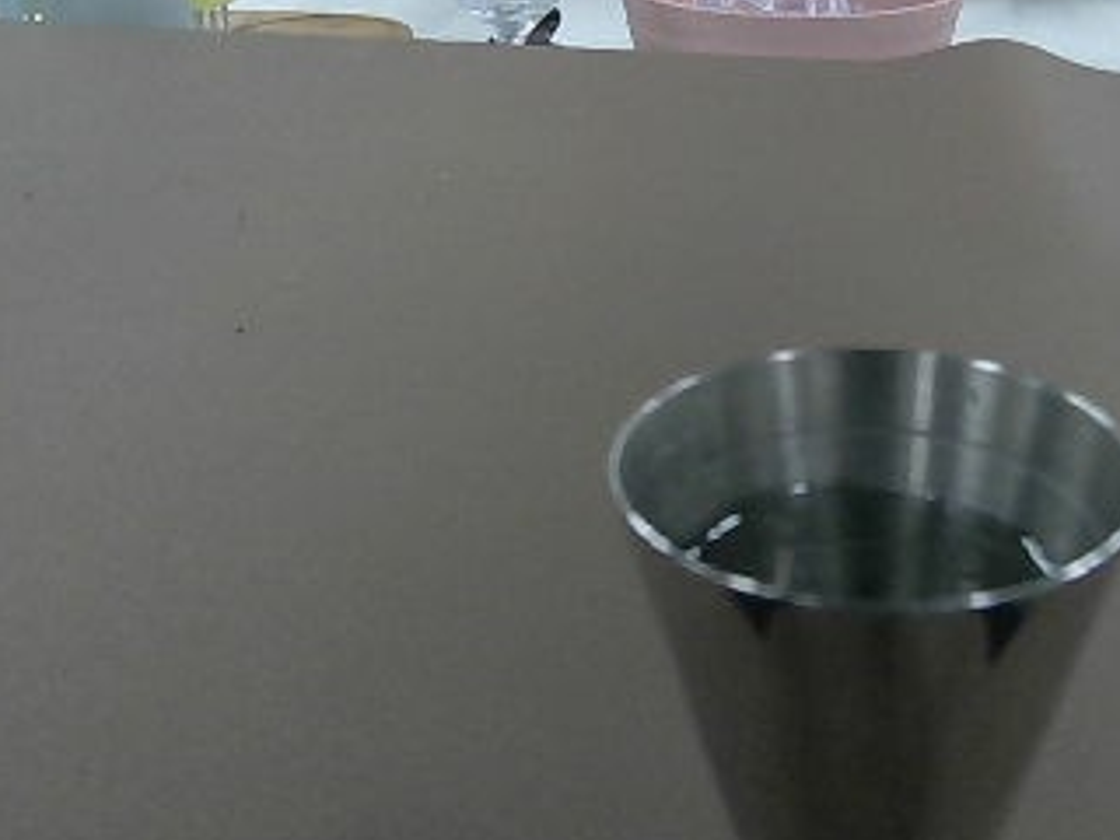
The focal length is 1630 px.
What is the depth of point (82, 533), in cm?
34.8
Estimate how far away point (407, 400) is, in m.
0.408
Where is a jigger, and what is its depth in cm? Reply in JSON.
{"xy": [883, 533], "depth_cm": 16.4}
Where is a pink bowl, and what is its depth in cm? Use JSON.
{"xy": [873, 33], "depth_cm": 83.7}
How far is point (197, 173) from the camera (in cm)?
56.8
